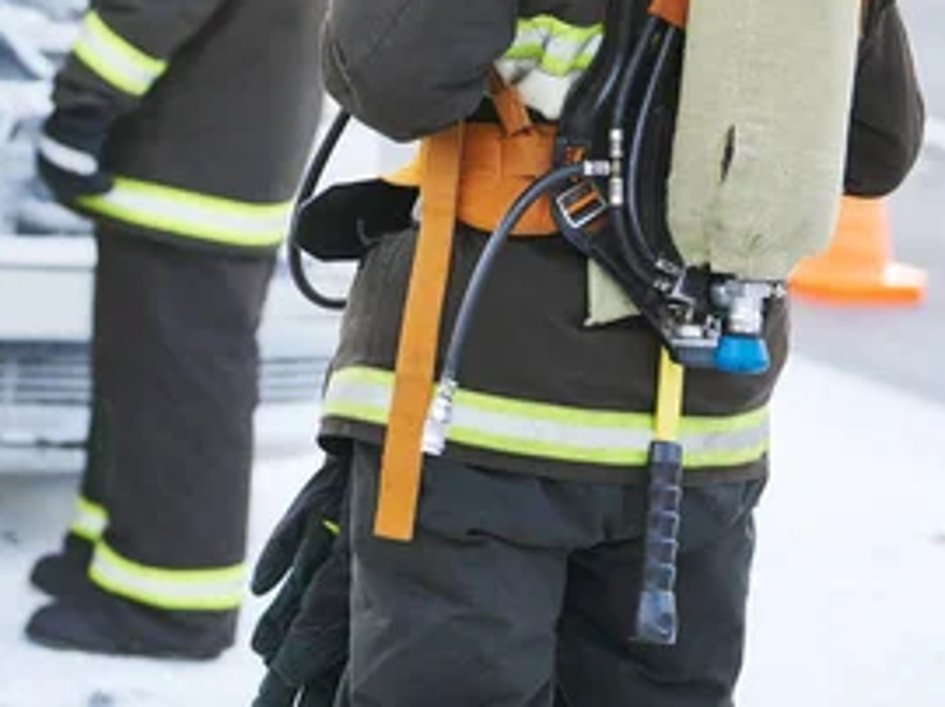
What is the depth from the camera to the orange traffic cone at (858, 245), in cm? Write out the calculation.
Edges: (789, 283), (927, 283)
Actual size across the view ≈ 32.7 cm
Size in pixels = 927 - 789 = 138 px
Focal length ≈ 6850 px
Distance = focal length × actual size / size in pixels = 6850 × 32.7 / 138 = 1623.2 cm
